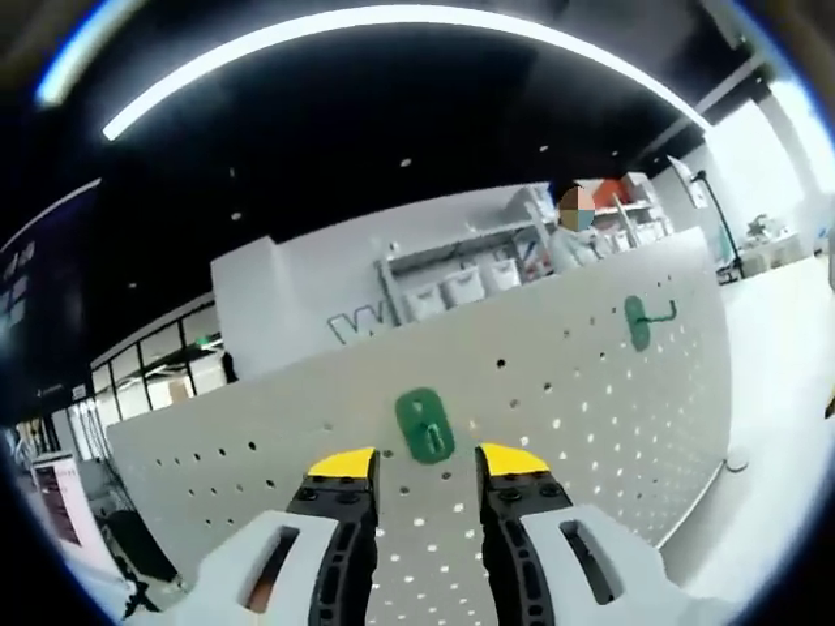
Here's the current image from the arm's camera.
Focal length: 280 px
Input: How distant is the pegboard at [574, 391] from the green hook at [424, 425]? Round it.
Output: 10 cm
Input: Is the green hook at [424, 425]'s width under 5.3 cm? Write 1 for yes and 0 for no.
Output: 1
